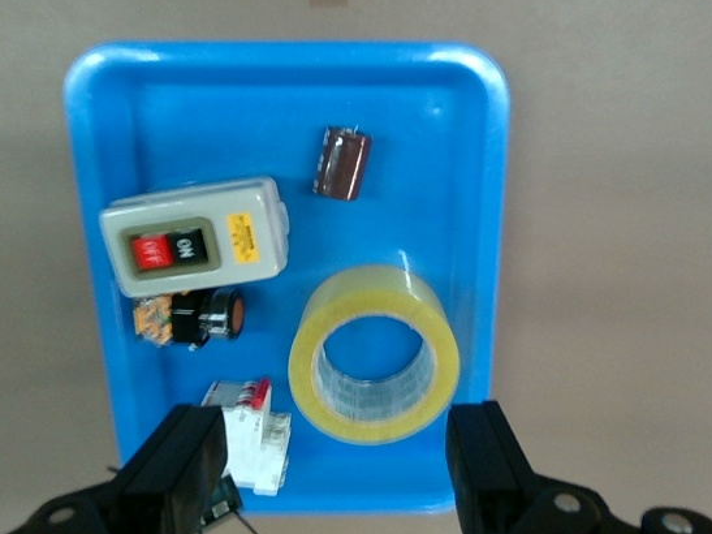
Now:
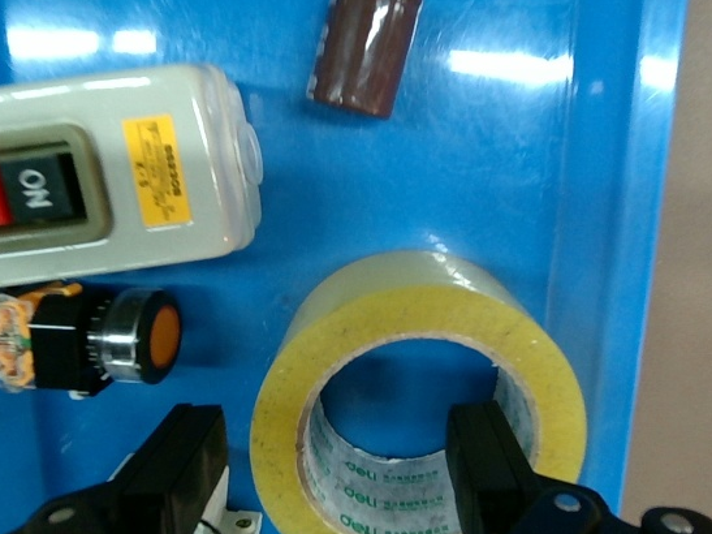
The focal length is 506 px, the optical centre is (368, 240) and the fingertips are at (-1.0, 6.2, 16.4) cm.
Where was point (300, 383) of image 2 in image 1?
[313, 337]
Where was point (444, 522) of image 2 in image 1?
[390, 412]
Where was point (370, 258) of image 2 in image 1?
[349, 270]
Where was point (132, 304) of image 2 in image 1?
[222, 297]
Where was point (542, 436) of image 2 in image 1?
[437, 365]
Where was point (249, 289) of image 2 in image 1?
[281, 286]
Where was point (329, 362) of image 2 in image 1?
[328, 328]
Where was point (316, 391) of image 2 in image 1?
[321, 344]
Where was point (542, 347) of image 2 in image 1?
[434, 318]
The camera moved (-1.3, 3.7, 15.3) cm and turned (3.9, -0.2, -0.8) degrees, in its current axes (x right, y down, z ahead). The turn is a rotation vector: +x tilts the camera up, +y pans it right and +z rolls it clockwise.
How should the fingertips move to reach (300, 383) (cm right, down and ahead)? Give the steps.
In image 1: (313, 337)
Lens distortion: small
With the camera's turn undone = (313, 337) rotated by (-3.9, 0.2, 0.8) degrees = (312, 372)
Shift in x = 312 - 300 = 12 px
Pixels from centre = 312 - 368 = -56 px
Depth = (focal length * move right - pixels from centre * move ahead) / shift = (506 * (-1.3) - (-56) * 15.3) / 12 = (-657.8 - (-856.8)) / 12 = 199 / 12 = 16.6 cm
Right of the camera = (x - centre x) * depth / focal length = (300 - 368) * 16.6 / 506 = -2.2 cm
Down from the camera = (y - centre y) * depth / focal length = (383 - 240) * 16.6 / 506 = 4.7 cm
Offset = (right, down, depth) - fingertips = (-2.2, 4.7, 16.6) - (-1.0, 6.2, 16.4) = (-1.2, -1.5, 0.2) cm
Between the fingers? maybe
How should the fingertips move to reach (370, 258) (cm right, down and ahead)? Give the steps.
In image 1: (349, 270)
Lens distortion: small
With the camera's turn undone = (349, 270) rotated by (-3.9, 0.2, 0.8) degrees = (350, 304)
Shift in y = 304 - 258 = 46 px
Pixels from centre = 304 - 240 = 64 px
Depth = (focal length * move down - pixels from centre * move ahead) / shift = (506 * 3.7 - 64 * 15.3) / 46 = (1872.2 - 979.2) / 46 = 893 / 46 = 19.4 cm
Right of the camera = (x - centre x) * depth / focal length = (370 - 368) * 19.4 / 506 = 0.1 cm
Down from the camera = (y - centre y) * depth / focal length = (258 - 240) * 19.4 / 506 = 0.7 cm
Offset = (right, down, depth) - fingertips = (0.1, 0.7, 19.4) - (-1.0, 6.2, 16.4) = (1.1, -5.5, 3.0) cm
Between the fingers? no
